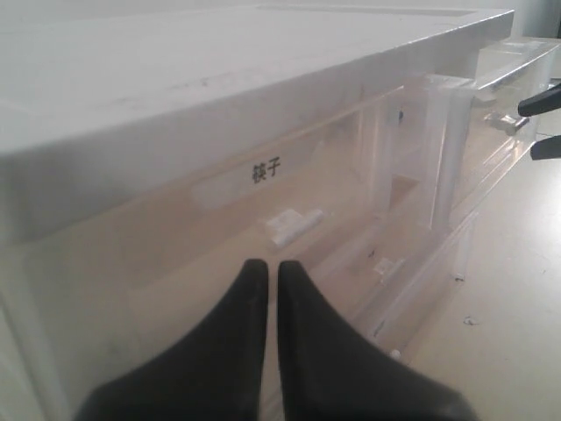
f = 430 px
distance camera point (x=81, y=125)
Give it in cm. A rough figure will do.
Close to 7cm.
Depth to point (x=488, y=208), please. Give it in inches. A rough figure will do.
I'd say 20in.
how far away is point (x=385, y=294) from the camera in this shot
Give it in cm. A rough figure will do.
Depth: 23cm.
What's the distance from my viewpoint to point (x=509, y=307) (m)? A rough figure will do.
0.37m, roughly.
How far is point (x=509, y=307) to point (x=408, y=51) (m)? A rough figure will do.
Straight line: 0.30m.
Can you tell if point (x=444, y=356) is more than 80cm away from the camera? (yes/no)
no
